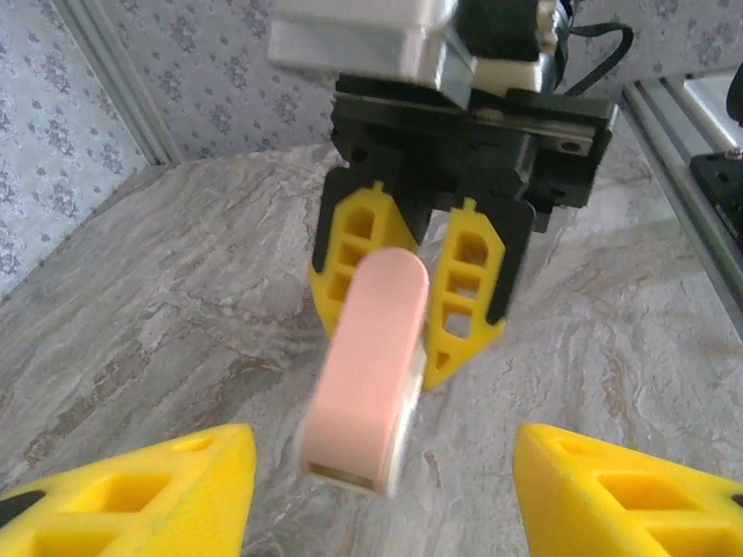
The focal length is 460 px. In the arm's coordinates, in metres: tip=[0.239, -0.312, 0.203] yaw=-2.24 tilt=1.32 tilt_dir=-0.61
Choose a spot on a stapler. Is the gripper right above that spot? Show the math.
Stapler: at (372, 349)
Going straight down, the gripper lands: below the picture
Error right in the picture ≈ -0.004 m
Error up in the picture ≈ 0.033 m
Picture right, in the arm's axes = (cos(yaw), sin(yaw)) = (cos(-2.24), sin(-2.24)) = (-0.620, -0.784)
Picture up, in the arm's axes = (-sin(yaw), cos(yaw)) = (0.784, -0.620)
Move = error right * picture right + error up * picture up = -0.004 * (-0.620, -0.784) + 0.033 * (0.784, -0.620) = (0.028, -0.017) m
Goal = tip + move = (0.239, -0.312) + (0.028, -0.017) = (0.267, -0.329) m
Distance to move = sqrt(0.028^2 + (-0.017)^2) = 0.033 m
Lined up (within 0.02 m)? 0.033 >= 0.02, so no
